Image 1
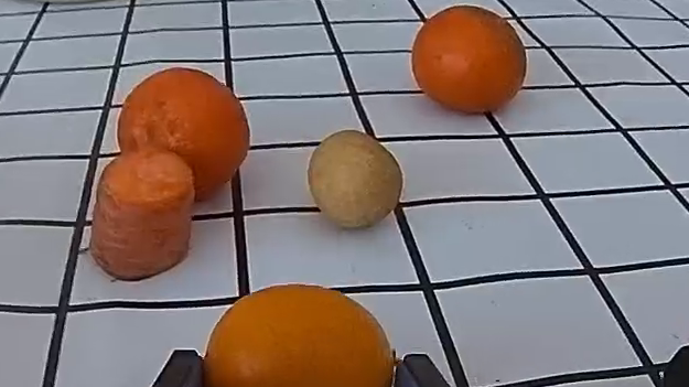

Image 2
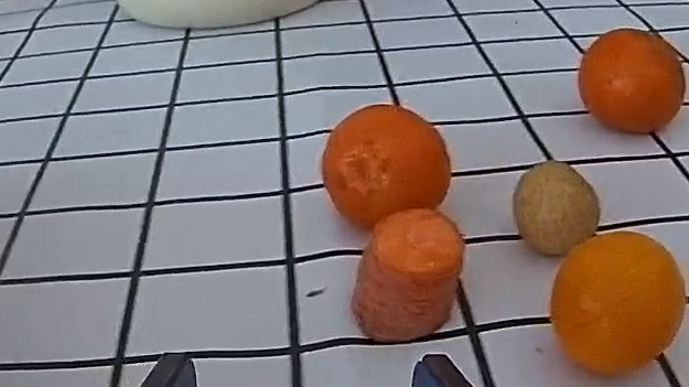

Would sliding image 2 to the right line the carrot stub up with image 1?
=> No.
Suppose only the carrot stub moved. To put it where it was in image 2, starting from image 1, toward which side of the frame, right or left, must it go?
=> Right.
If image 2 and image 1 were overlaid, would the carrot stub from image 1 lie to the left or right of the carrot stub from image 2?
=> Left.
